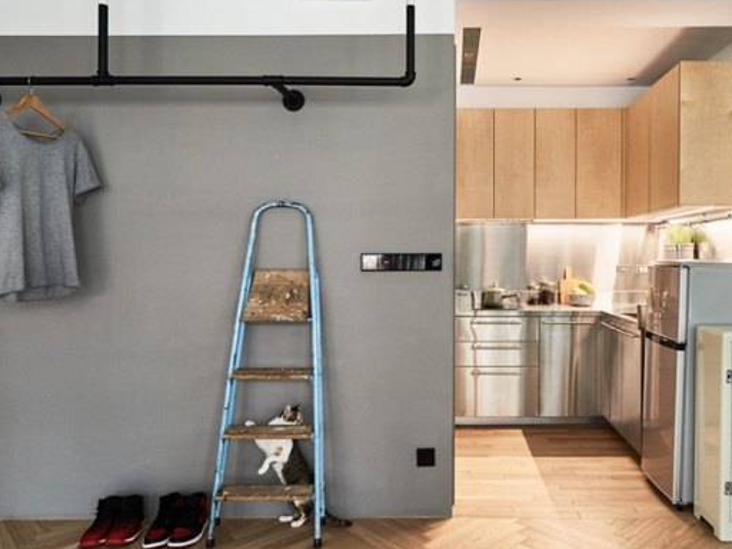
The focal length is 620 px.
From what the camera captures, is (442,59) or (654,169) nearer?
(442,59)

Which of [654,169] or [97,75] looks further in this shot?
[654,169]

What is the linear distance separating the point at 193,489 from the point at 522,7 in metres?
2.71

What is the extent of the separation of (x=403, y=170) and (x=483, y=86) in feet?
7.92

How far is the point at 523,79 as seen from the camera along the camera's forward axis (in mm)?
4644

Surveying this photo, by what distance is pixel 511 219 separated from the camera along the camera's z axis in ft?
15.6

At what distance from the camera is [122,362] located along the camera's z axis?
3.06 m

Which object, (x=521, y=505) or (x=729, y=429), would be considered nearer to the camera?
(x=729, y=429)

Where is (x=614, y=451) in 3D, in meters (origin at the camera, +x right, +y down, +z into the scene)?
(1.59, 1.12, 3.82)

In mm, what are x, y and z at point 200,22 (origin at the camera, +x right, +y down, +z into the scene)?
(-738, -1171, 2955)

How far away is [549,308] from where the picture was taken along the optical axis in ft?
14.6

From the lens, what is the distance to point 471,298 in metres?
4.72

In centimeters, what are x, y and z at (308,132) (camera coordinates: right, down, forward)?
(-25, -66, 289)

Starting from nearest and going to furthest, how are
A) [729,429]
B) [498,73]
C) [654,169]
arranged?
1. [729,429]
2. [654,169]
3. [498,73]

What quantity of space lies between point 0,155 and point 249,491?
1.69 meters

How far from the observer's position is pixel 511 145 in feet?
15.3

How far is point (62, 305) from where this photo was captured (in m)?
3.08

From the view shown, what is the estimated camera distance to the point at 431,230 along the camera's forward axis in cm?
283

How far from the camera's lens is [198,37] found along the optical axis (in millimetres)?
2959

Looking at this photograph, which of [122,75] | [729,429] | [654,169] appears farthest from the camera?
[654,169]

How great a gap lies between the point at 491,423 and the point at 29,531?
111 inches

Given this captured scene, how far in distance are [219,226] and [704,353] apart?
232cm

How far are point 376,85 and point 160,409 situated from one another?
1759mm
